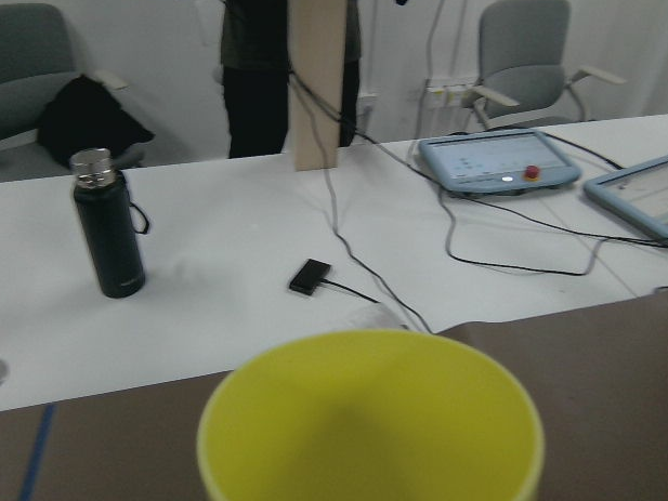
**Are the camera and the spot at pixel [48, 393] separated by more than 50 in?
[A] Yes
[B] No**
[B] No

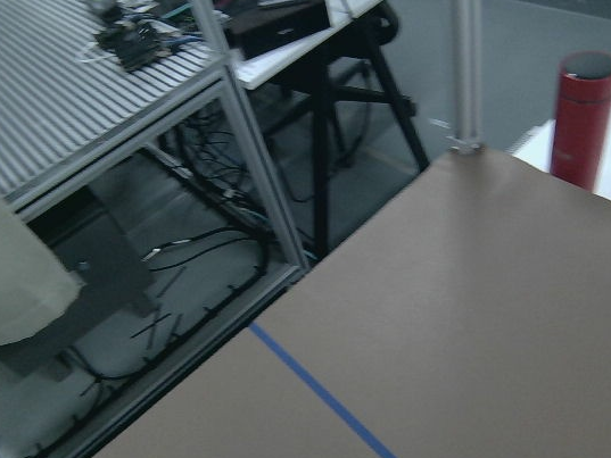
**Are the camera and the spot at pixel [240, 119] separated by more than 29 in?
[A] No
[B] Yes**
[B] Yes

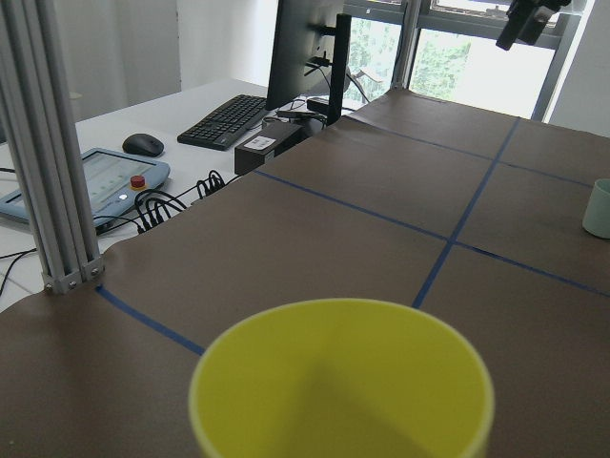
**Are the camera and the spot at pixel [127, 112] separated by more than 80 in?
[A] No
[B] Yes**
[A] No

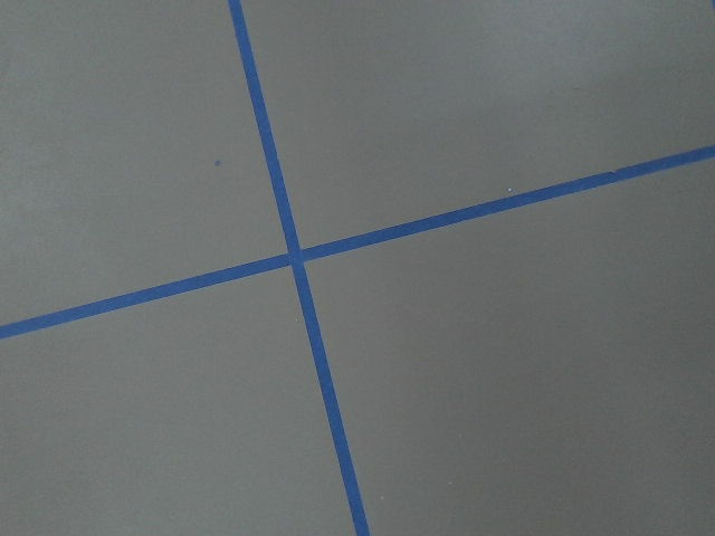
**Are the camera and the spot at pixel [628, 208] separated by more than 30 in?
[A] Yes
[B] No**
[B] No

